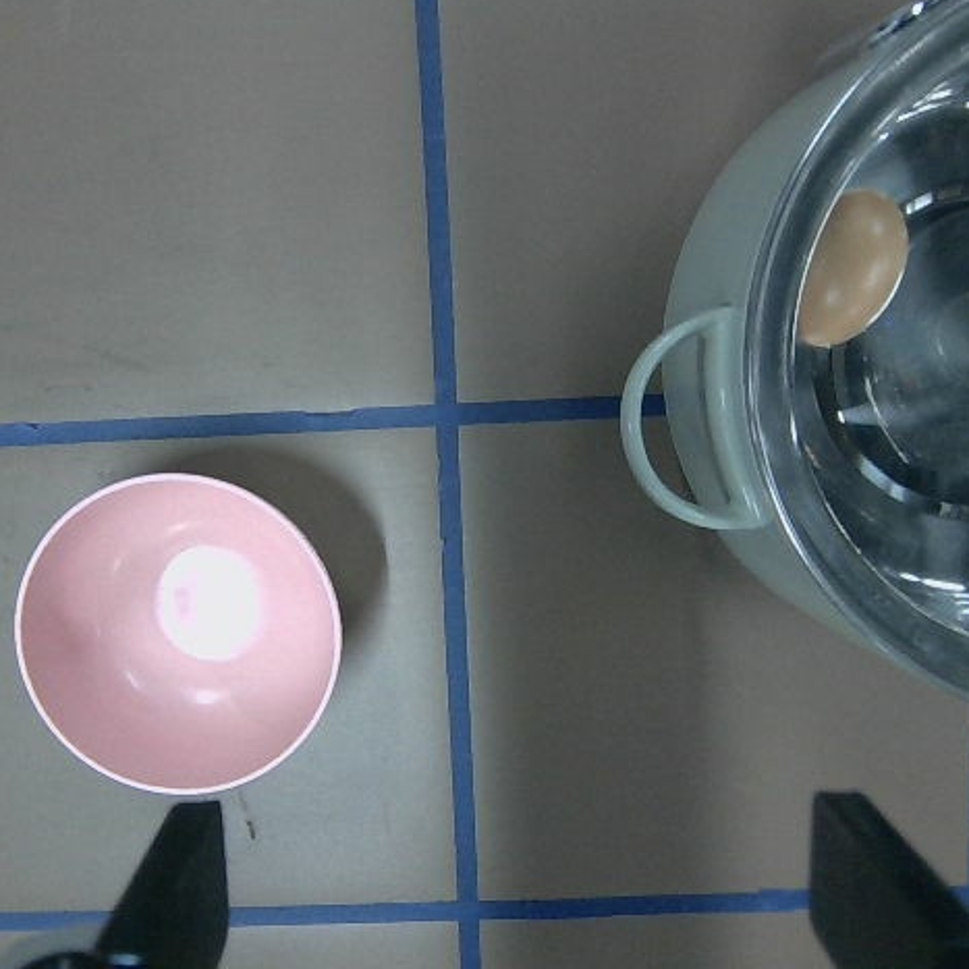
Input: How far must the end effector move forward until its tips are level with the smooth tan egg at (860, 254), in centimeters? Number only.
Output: 19.7
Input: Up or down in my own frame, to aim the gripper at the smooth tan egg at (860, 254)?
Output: up
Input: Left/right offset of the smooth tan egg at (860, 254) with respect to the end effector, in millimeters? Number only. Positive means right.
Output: 140
